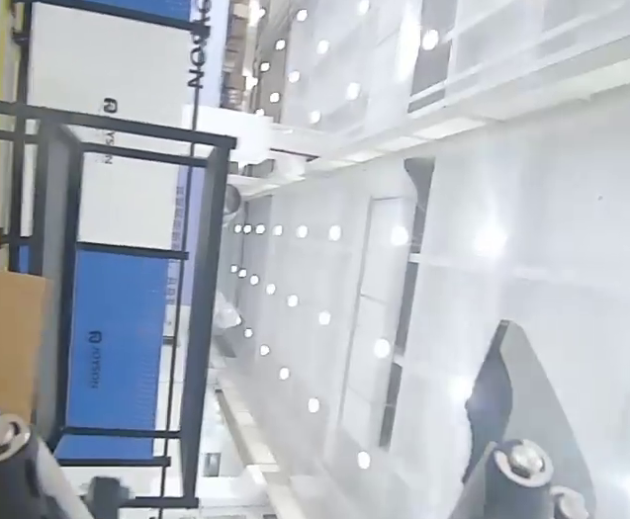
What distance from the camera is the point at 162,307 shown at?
304.6 cm

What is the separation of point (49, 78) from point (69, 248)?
2.131m

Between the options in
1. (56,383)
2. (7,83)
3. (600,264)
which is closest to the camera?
(56,383)

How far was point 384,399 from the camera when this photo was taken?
551.8cm

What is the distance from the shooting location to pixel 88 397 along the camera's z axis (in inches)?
115.05

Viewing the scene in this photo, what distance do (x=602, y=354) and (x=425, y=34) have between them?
3503 millimetres

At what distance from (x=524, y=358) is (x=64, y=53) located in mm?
3310

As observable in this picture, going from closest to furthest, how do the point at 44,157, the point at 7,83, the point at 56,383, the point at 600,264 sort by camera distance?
the point at 44,157, the point at 56,383, the point at 7,83, the point at 600,264

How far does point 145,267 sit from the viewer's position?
2.967m

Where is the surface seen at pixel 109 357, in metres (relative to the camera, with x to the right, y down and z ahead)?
(-1.345, 0.635, 2.945)

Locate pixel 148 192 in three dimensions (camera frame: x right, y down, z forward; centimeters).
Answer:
(-103.8, -42.3, 293.0)

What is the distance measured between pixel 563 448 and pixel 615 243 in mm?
4634

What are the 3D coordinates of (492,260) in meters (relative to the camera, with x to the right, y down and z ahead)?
(1.679, 0.016, 4.702)

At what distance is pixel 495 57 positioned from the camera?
4.534 m

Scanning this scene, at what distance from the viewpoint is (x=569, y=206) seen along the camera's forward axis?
14.273ft

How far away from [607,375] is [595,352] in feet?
0.651

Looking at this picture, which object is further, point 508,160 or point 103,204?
point 508,160

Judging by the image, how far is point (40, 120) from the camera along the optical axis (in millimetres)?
837

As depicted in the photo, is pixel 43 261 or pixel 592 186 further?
pixel 592 186

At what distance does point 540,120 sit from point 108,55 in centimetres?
377.0

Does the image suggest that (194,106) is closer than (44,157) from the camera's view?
No

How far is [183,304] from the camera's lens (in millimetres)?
3174

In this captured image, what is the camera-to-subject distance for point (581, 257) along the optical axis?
4209mm
